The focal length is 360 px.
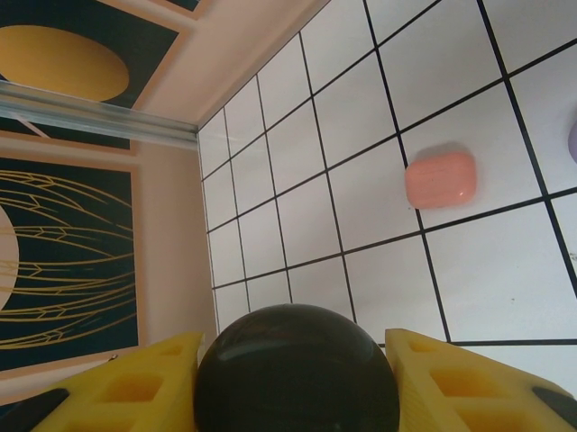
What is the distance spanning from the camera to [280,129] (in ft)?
1.615

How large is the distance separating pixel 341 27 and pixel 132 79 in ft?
1.156

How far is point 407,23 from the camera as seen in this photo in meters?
0.347

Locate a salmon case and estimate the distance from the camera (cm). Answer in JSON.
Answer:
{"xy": [440, 177], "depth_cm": 29.6}

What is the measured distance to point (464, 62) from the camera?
302mm

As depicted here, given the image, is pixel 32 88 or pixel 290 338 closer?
pixel 290 338

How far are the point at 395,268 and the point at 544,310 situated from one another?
0.408ft

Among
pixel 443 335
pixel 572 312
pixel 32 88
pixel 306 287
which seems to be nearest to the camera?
pixel 572 312

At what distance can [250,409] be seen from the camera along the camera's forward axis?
75mm

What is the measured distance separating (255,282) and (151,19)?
384mm

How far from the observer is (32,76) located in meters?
0.533

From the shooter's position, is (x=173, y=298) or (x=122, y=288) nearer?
(x=122, y=288)

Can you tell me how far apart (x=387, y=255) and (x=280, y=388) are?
0.297 m

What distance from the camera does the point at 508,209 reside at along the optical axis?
0.274 m

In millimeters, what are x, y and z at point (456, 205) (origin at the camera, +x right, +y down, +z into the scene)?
(144, -12, 304)

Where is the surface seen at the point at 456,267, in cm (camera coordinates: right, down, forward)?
(14.4, 4.1, 30.2)

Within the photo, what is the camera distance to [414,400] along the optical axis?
0.229ft

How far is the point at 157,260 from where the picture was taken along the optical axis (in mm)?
641
